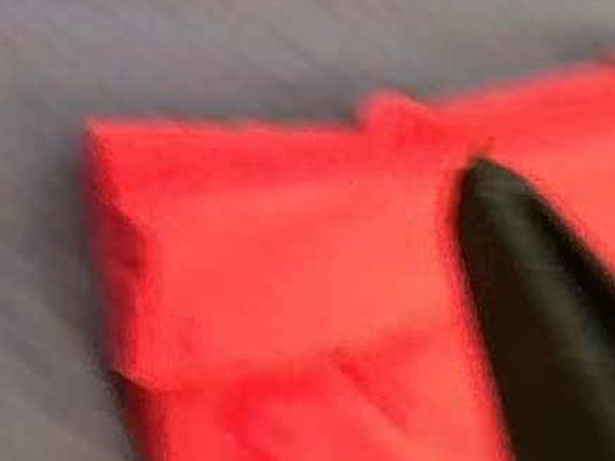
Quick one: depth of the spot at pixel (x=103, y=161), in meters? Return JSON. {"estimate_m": 0.21}
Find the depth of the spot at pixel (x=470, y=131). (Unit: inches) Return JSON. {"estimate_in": 11}
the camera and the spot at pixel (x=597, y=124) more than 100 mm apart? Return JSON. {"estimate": true}
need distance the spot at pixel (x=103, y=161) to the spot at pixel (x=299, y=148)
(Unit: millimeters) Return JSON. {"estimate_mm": 56}
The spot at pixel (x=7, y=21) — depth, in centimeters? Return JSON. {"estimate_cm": 21}
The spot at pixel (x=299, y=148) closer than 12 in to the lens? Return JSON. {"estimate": true}
